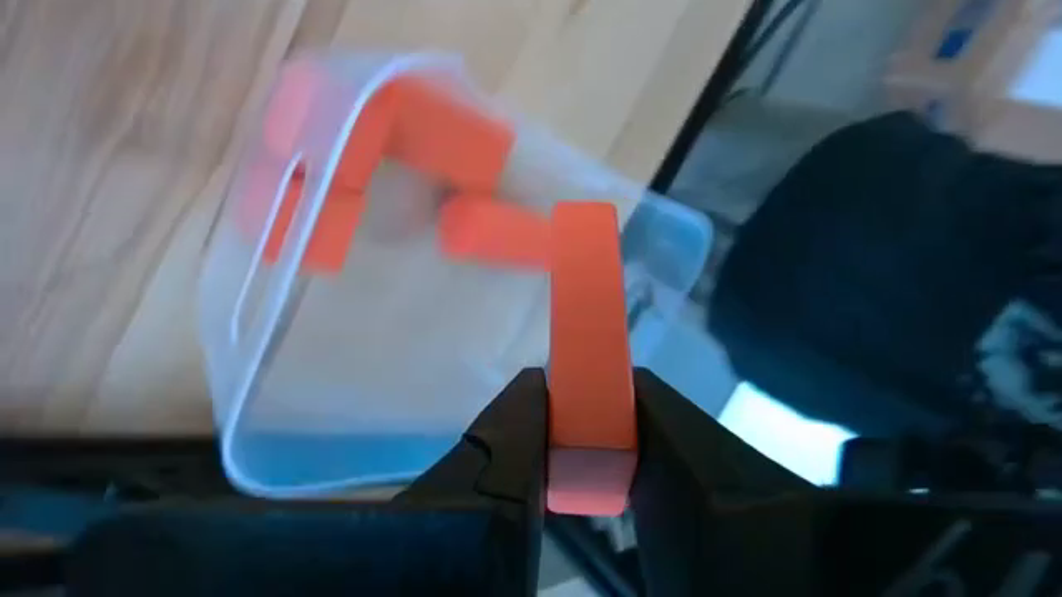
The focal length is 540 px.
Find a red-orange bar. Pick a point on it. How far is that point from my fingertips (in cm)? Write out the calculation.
Where the fingertips would meet: at (584, 397), depth ~ 11.0 cm
Red-orange bar: at (584, 315), depth ~ 9.9 cm
Forward = object depth - fingertip depth = 9.9 - 11.0 = -1.1 cm
Right of the fingertips ~ -0.1 cm
Down from the fingertips ~ -1.7 cm
Total distance = sqrt(forward**2 + right**2 + down**2) = sqrt((-1.1)**2 + (-0.1)**2 + (-1.7)**2) = 2.0 cm
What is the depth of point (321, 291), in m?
0.237
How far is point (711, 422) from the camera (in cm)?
8.1
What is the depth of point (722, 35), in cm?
33.0
